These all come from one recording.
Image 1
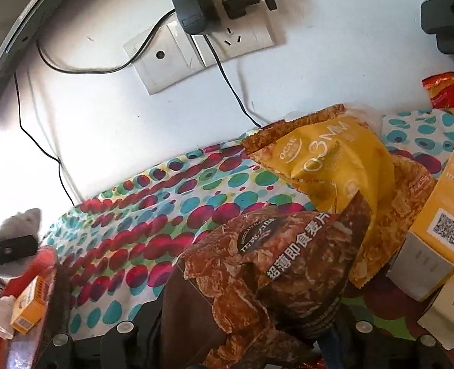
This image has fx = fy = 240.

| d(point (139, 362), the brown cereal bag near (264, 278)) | 5.1 cm |
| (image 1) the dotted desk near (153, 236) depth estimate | 23.9 cm |
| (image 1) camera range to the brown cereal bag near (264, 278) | 6.3 cm |
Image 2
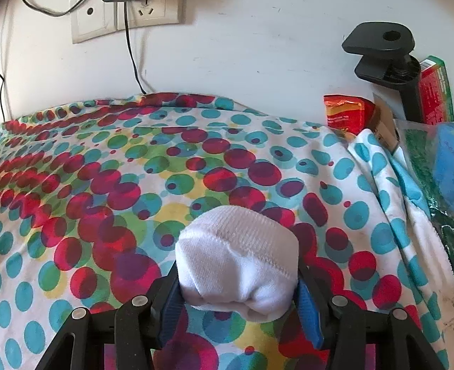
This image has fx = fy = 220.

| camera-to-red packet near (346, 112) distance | 24.1 cm |
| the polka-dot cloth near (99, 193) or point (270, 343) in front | Point (270, 343) |
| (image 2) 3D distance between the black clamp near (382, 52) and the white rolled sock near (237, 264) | 20.7 cm |
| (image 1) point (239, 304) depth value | 6.3 cm |
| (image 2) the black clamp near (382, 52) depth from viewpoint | 12.9 cm |
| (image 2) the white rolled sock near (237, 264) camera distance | 8.2 cm |
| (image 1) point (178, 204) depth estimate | 26.7 cm |
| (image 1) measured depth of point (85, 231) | 33.6 cm |
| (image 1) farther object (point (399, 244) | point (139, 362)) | Point (399, 244) |
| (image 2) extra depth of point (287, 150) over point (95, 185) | 4.3 cm |
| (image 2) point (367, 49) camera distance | 14.2 cm |
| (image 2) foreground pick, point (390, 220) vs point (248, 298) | Point (248, 298) |
